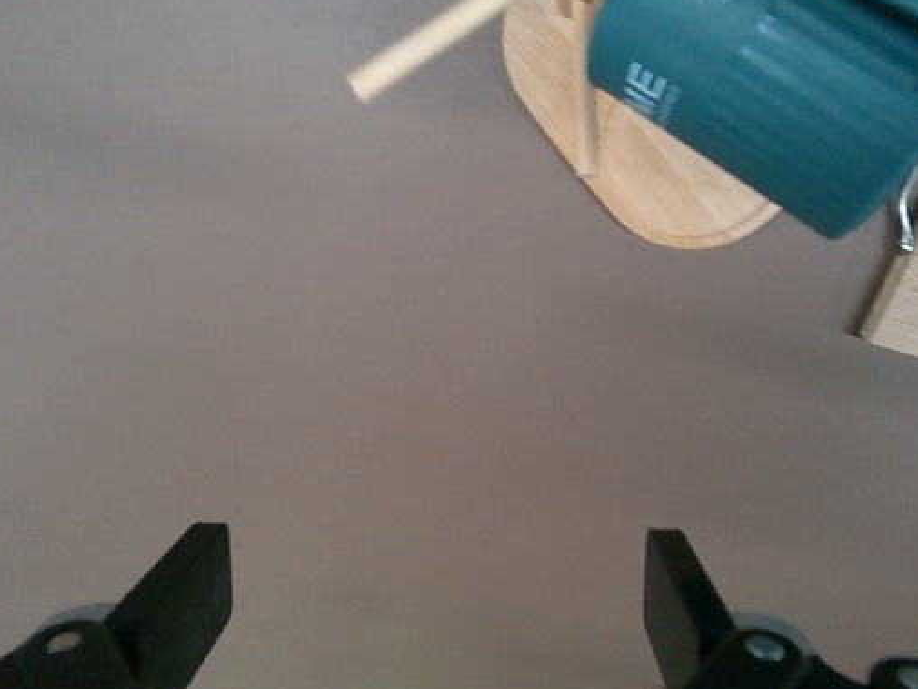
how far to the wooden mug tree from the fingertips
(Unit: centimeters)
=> about 34.9 cm
